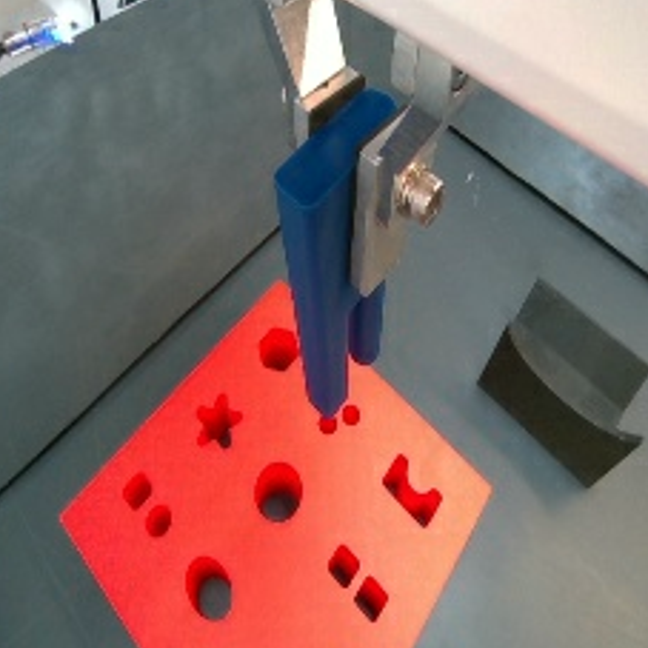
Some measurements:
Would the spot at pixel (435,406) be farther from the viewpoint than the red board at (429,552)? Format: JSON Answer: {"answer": true}
